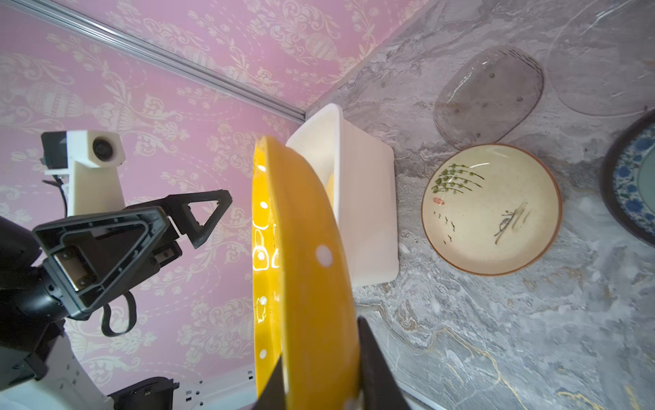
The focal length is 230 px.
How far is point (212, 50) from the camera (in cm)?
69.3
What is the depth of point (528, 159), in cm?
29.5
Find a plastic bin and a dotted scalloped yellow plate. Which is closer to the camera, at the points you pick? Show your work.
Plastic bin: at (368, 198), depth ≈ 42.1 cm
Dotted scalloped yellow plate: at (301, 270), depth ≈ 6.4 cm
Compare the depths: 6.4 < 42.1
Closer: dotted scalloped yellow plate
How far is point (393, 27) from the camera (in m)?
0.584
